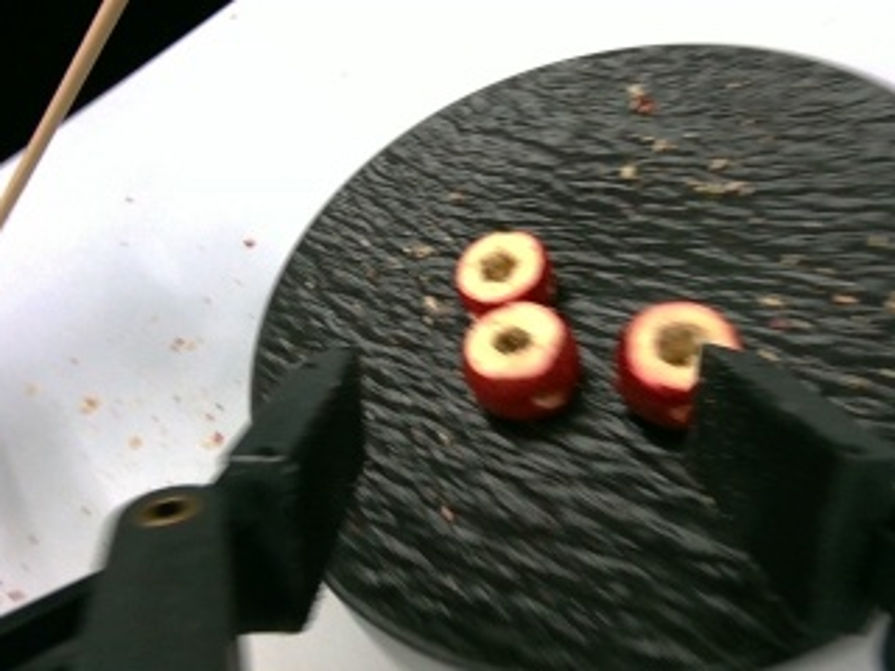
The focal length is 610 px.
Query: Any idea how far the black plate at column 535, row 554 is from the red fruit at column 518, row 342? [inches] Leave out the unit.
Result: 2.1
Query: What distance separates the black plate at column 535, row 554 from the camera? [inches] Leave out the unit.
Result: 5.4
Query: How wide is the red fruit at column 518, row 342, for grasping purposes? [inches] Leave out the unit.
Result: 1.1
